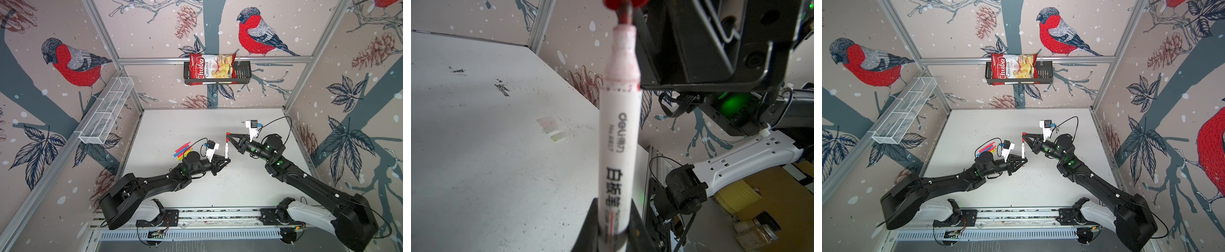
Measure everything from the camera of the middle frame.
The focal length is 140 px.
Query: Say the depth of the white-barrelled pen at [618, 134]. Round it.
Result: 5 centimetres.
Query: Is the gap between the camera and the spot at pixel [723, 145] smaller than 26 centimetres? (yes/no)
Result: No.
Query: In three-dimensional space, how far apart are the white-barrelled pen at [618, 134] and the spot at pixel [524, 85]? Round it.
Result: 50 centimetres.
